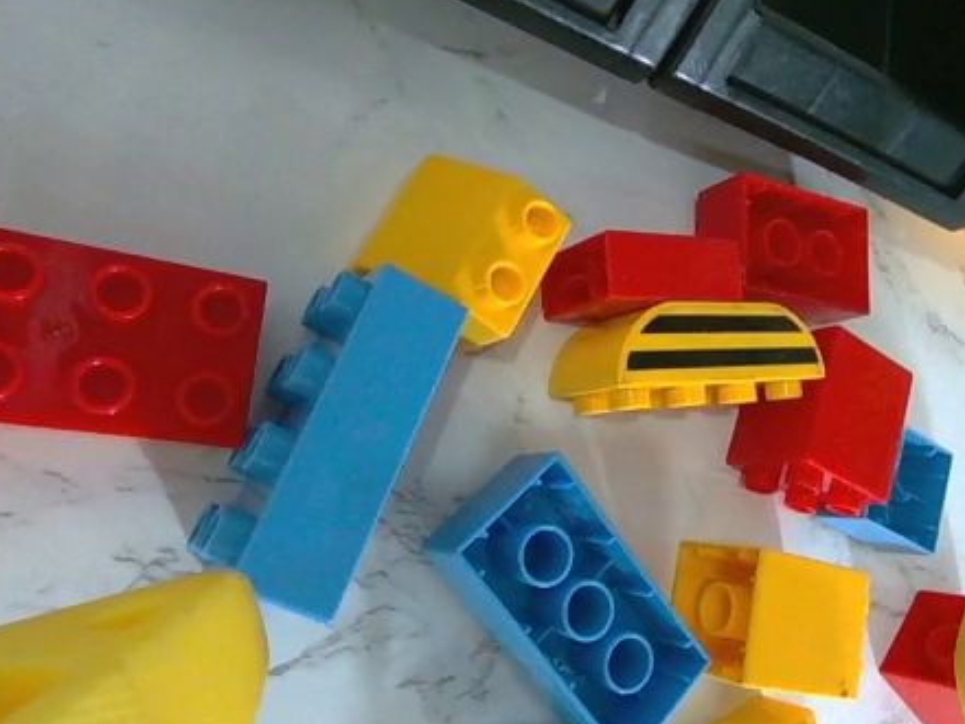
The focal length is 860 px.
Query: Drawing a vertical divider line midway between the striped yellow lego near (676, 354) and the red lego near (62, 336), which side of it is the red lego near (62, 336) on, right or left?
Result: left
Query: Is the x-value of the striped yellow lego near (676, 354) larger than that of the red lego near (62, 336) in the image?
Result: yes
